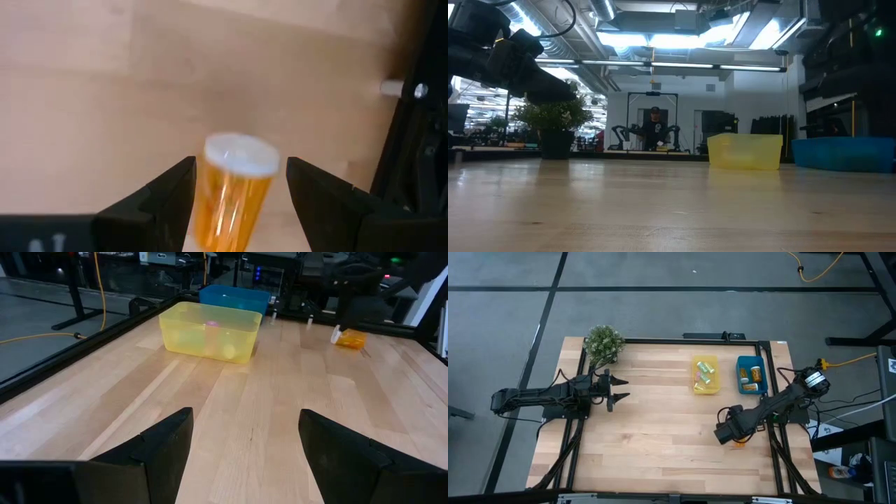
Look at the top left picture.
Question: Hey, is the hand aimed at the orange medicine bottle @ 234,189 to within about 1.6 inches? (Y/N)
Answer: Y.

